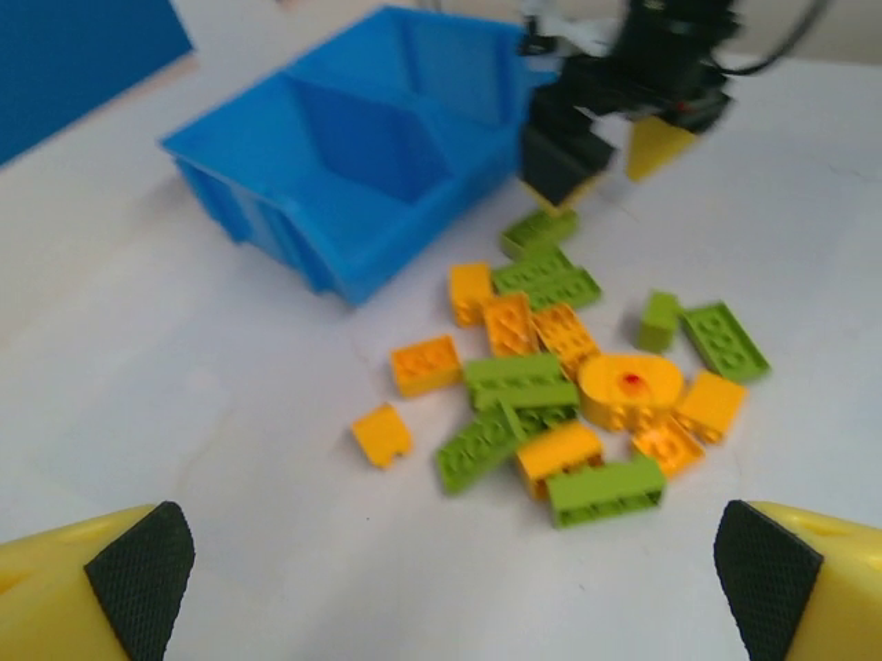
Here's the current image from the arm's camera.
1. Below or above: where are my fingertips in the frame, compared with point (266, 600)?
above
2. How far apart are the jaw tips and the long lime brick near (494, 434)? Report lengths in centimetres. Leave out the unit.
24.0
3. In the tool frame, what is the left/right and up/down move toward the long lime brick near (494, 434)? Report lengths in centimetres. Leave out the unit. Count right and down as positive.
[2.9, 12.9]
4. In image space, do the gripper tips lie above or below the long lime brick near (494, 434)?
below
